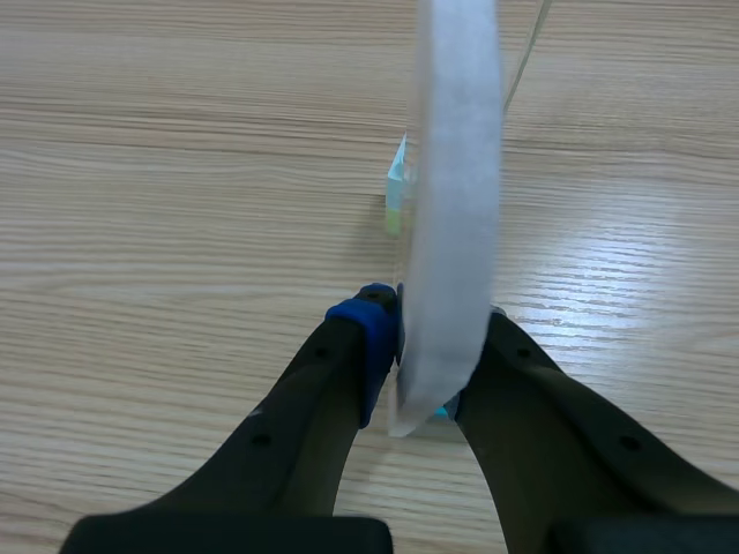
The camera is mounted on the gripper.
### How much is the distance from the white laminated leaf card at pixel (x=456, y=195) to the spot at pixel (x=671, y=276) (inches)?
The distance of the white laminated leaf card at pixel (x=456, y=195) from the spot at pixel (x=671, y=276) is about 6.3 in.

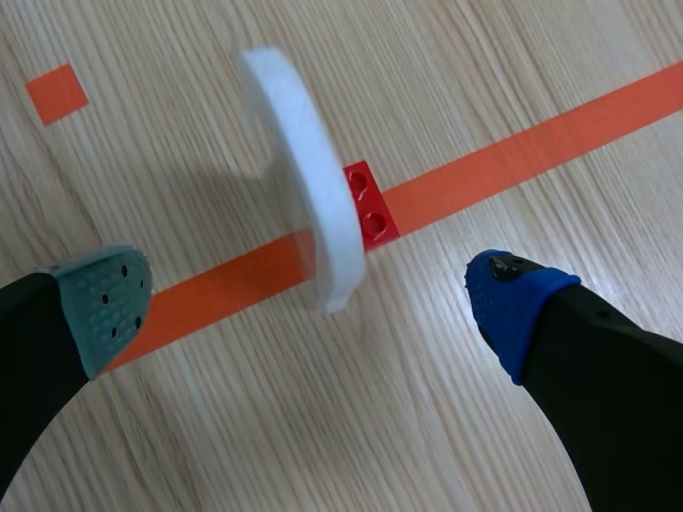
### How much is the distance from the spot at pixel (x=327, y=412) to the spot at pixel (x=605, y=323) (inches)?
The distance of the spot at pixel (x=327, y=412) from the spot at pixel (x=605, y=323) is about 4.8 in.

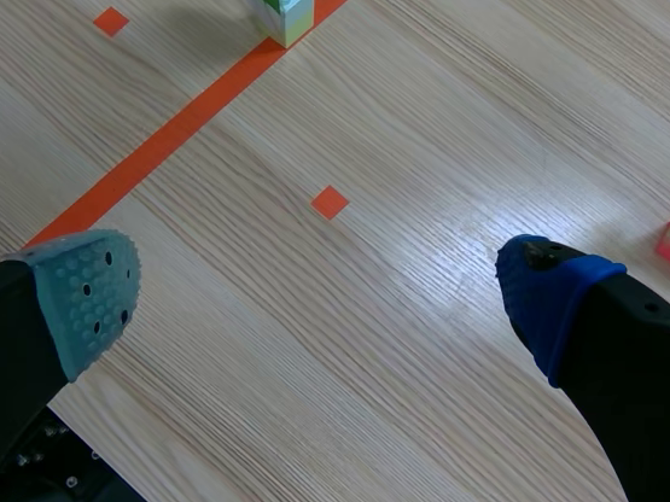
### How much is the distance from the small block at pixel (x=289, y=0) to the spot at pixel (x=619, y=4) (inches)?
The distance of the small block at pixel (x=289, y=0) from the spot at pixel (x=619, y=4) is about 12.0 in.

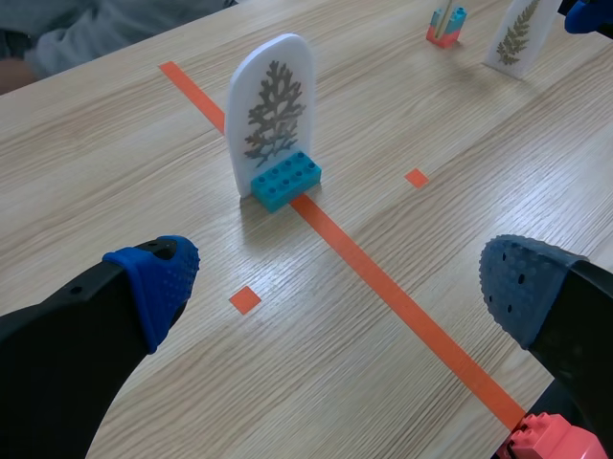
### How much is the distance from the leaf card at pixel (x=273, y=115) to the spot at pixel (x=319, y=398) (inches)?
The distance of the leaf card at pixel (x=273, y=115) from the spot at pixel (x=319, y=398) is about 9.0 in.

